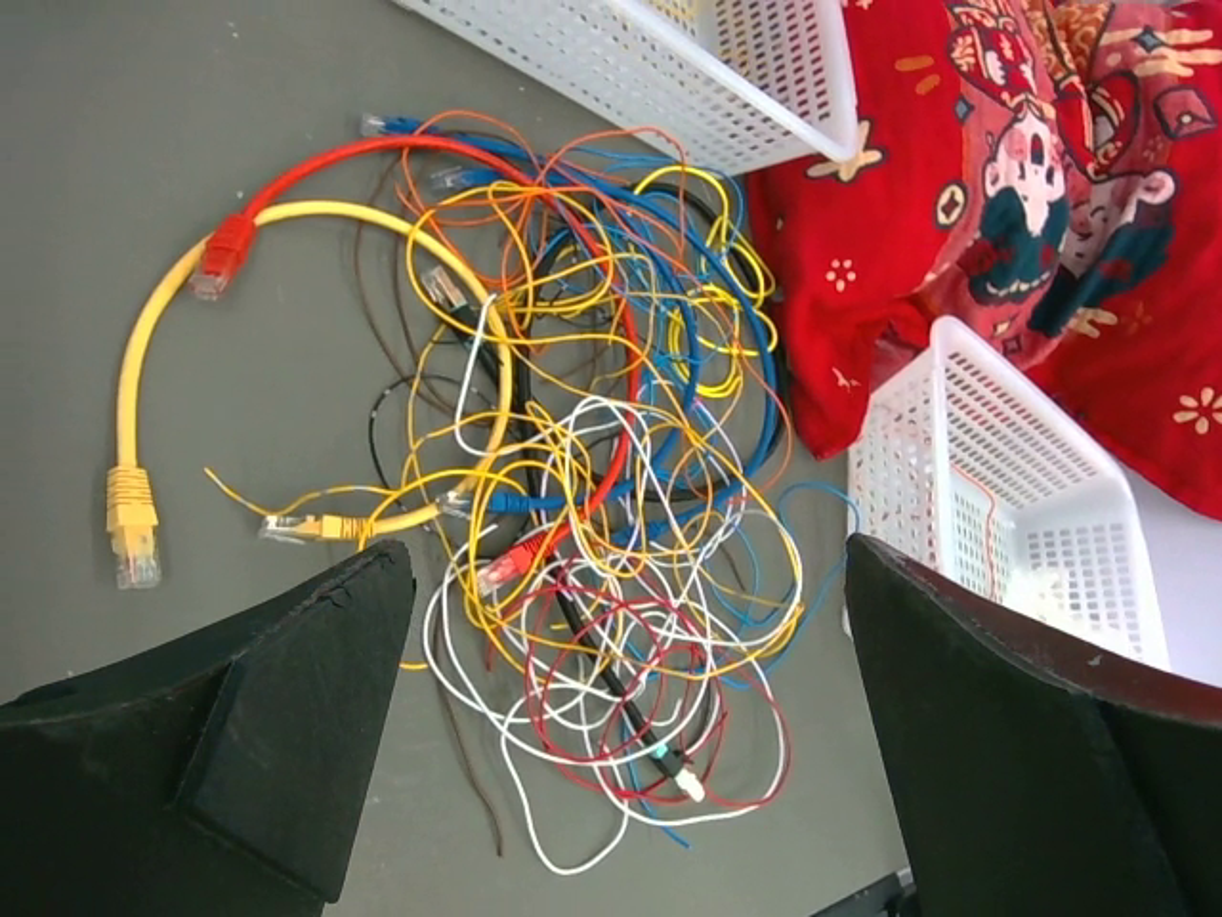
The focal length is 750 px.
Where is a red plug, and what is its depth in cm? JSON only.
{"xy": [226, 249], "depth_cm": 29.9}
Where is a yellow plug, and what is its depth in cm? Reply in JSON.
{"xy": [128, 495], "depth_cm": 26.0}
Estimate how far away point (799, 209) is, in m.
0.54
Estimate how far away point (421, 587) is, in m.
0.33
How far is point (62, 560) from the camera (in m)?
0.25
